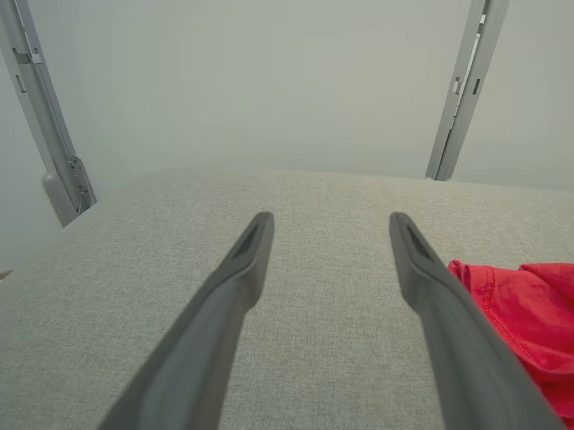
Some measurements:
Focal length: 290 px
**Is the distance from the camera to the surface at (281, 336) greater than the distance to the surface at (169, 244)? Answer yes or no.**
No.

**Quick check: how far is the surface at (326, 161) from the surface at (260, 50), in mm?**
About 309mm, straight-line.

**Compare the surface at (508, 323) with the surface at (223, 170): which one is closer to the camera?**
Going with the surface at (508, 323).

